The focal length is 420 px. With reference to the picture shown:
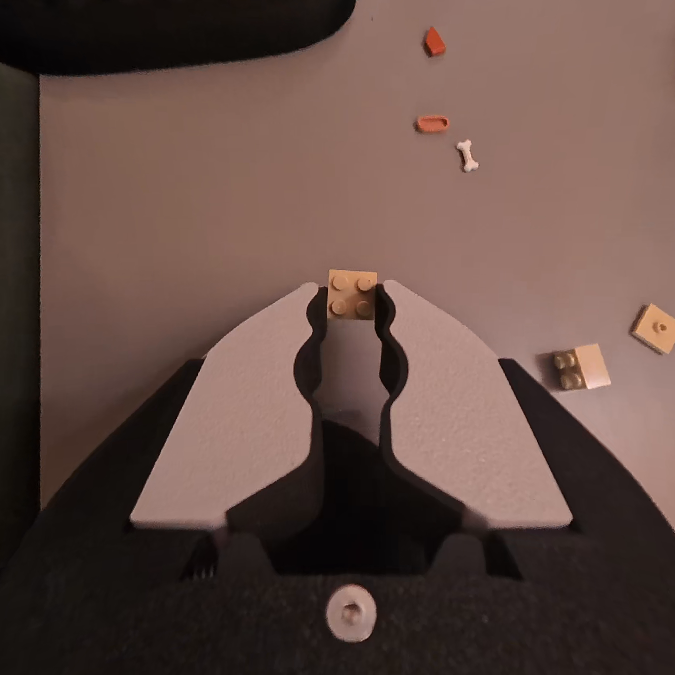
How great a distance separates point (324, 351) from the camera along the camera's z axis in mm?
175

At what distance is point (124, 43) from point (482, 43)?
0.17 metres

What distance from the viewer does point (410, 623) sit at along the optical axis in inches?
1.98

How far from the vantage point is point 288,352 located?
0.10 m

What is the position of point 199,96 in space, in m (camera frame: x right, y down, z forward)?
(-0.064, -0.113, 0.194)

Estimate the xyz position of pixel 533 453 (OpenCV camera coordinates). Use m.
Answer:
(0.034, 0.020, 0.073)

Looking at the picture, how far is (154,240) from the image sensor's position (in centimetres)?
18.0

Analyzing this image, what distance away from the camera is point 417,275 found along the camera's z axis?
0.18 metres

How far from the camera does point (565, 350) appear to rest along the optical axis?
6.99 inches

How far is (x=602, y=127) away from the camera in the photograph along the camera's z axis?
0.654ft

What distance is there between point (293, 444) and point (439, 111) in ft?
0.61

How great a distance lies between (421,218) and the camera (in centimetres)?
18.7

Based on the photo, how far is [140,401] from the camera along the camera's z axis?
0.17 meters

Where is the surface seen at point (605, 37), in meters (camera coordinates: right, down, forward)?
(0.141, -0.158, 0.210)

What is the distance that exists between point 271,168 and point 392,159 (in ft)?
0.18
